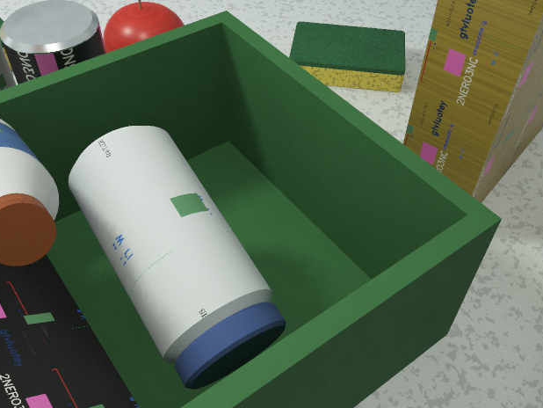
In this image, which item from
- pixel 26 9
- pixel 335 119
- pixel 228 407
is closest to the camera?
pixel 228 407

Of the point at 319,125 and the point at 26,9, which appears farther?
the point at 26,9

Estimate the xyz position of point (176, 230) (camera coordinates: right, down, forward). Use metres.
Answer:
(-0.050, 0.014, 0.303)

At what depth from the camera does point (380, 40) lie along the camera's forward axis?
0.587m

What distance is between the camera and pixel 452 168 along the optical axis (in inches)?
16.41

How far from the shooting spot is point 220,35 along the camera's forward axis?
0.437 m

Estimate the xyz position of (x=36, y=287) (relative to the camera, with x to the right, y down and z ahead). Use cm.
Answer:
(-13.5, 4.8, 33.2)

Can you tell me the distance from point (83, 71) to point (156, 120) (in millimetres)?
77

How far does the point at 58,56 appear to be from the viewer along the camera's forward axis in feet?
1.411

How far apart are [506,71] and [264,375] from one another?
0.233 metres

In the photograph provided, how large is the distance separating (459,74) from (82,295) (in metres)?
0.294

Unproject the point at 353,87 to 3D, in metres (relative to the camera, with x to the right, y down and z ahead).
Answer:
(0.082, -0.116, 0.574)

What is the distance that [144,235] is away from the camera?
30.4 centimetres

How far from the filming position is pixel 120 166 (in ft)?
1.046

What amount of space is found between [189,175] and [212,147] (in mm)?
178

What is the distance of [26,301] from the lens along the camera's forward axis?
0.319 m

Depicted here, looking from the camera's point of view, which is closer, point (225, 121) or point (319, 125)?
point (319, 125)

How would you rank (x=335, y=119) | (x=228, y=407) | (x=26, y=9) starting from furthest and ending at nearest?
1. (x=26, y=9)
2. (x=335, y=119)
3. (x=228, y=407)

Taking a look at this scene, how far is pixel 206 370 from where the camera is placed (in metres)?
0.287

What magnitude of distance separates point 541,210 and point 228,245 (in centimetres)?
29.1

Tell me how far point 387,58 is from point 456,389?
1.077 ft

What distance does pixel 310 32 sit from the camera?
1.951 ft
